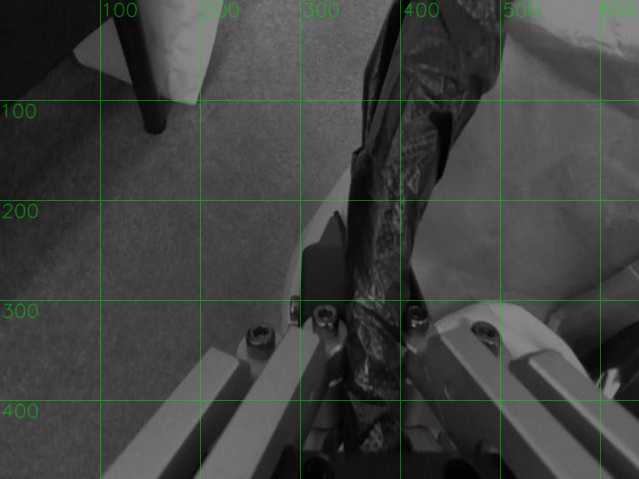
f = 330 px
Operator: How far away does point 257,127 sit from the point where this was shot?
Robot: 45.9 centimetres.
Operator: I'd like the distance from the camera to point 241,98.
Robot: 45.8 centimetres.
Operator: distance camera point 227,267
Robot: 41.2 centimetres.
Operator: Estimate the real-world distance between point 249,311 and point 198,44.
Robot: 24.3 centimetres.
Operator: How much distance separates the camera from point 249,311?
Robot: 41.1 centimetres.
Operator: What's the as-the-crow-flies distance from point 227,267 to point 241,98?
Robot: 18.2 centimetres.
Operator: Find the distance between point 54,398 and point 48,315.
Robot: 6.6 centimetres.
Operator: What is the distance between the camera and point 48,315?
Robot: 34.5 centimetres.
